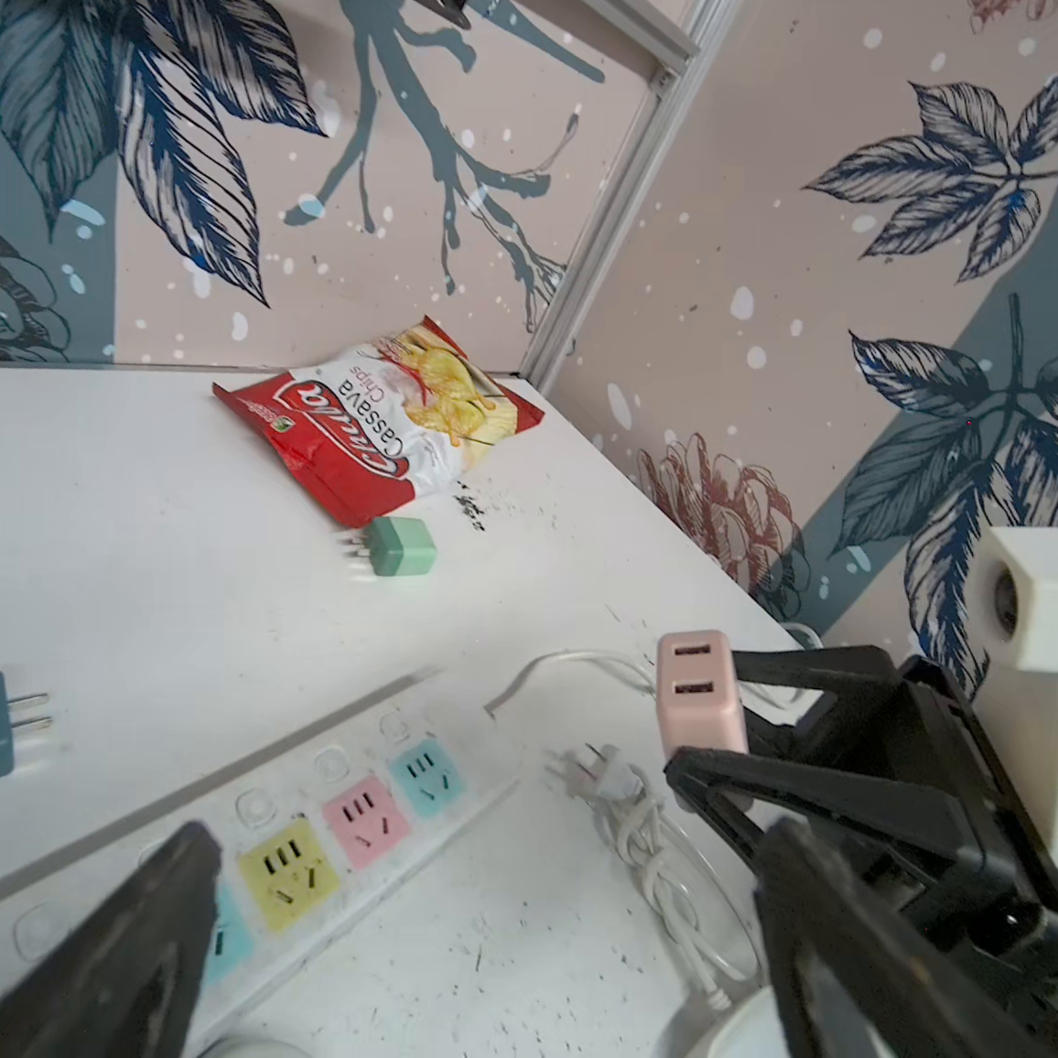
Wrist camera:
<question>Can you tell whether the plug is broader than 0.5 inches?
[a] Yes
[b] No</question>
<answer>[a]</answer>
